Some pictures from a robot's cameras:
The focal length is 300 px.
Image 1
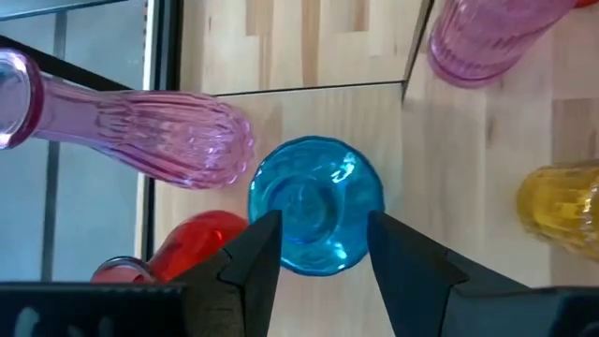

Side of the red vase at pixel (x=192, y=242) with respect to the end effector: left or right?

Left.

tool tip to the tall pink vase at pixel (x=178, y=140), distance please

4.1 in.

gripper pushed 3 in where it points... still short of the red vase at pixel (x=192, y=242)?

No.

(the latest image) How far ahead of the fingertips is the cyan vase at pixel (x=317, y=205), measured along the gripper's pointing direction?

0.8 in.

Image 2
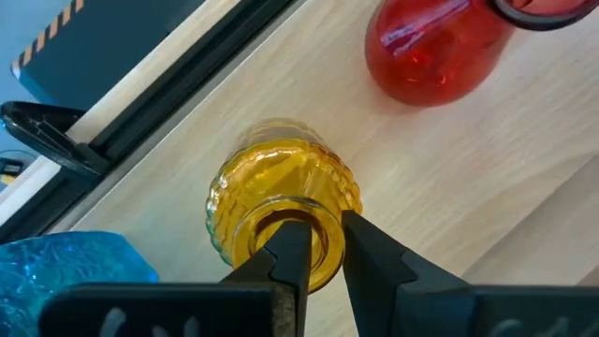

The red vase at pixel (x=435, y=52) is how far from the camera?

5.3 in.

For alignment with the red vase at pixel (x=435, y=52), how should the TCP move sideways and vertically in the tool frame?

Right: 2.0 in, then up: 2.3 in.

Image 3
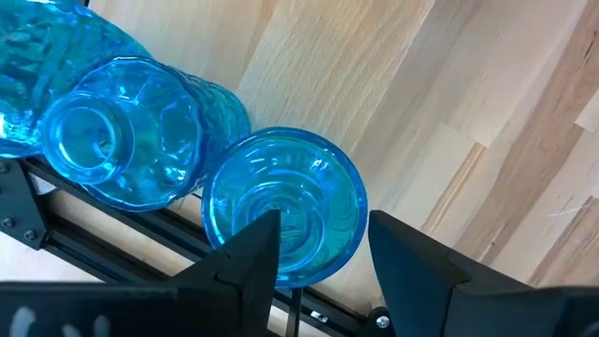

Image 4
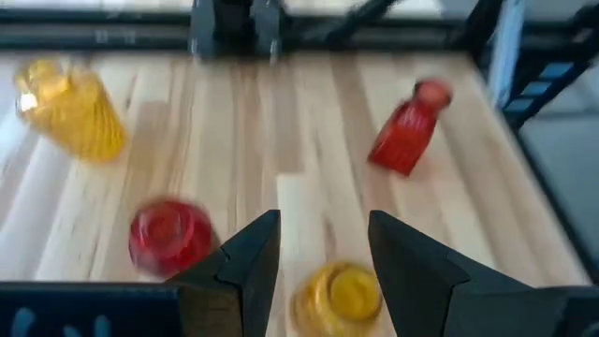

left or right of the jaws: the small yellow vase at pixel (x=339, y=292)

Right.

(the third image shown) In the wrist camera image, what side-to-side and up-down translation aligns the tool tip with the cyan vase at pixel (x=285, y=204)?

Left: 0.6 in, then up: 0.2 in.

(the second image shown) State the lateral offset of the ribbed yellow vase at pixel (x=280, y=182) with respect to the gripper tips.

Left: 0.7 in.

